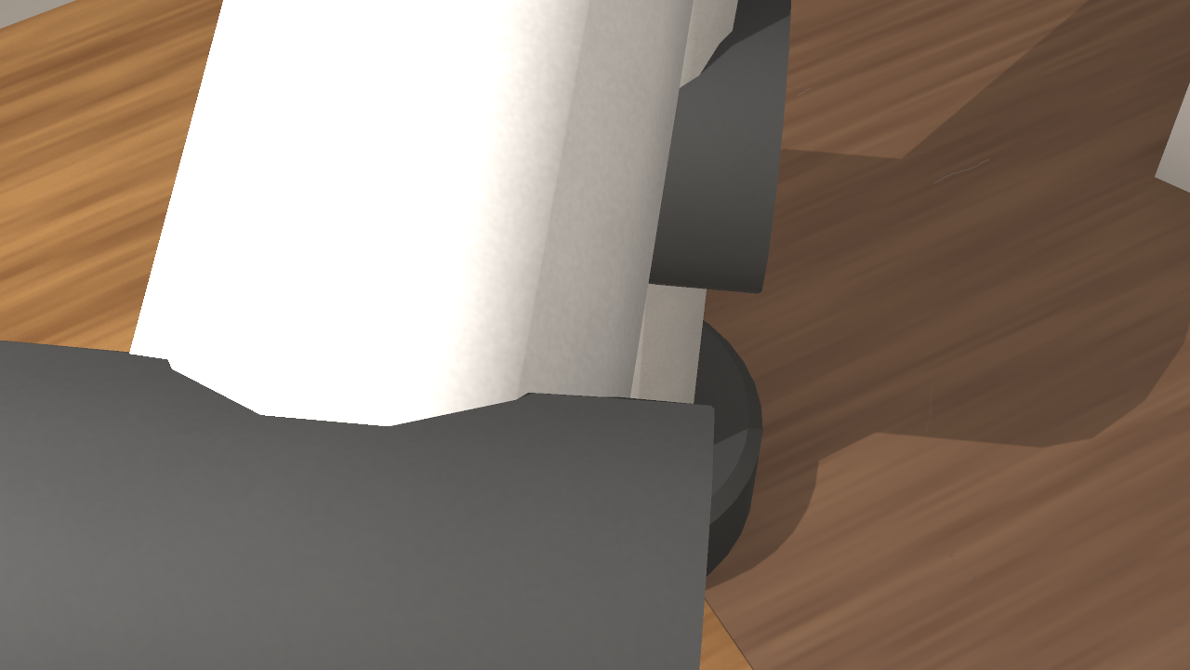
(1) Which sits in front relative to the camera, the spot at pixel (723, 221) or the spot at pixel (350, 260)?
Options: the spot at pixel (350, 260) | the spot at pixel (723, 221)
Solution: the spot at pixel (350, 260)
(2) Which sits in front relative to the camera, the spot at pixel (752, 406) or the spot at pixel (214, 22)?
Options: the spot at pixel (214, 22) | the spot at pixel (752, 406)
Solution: the spot at pixel (752, 406)
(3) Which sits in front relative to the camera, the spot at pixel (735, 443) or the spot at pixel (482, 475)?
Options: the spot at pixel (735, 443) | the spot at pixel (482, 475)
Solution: the spot at pixel (482, 475)
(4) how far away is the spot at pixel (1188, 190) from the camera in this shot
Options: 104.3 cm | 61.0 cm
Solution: 61.0 cm
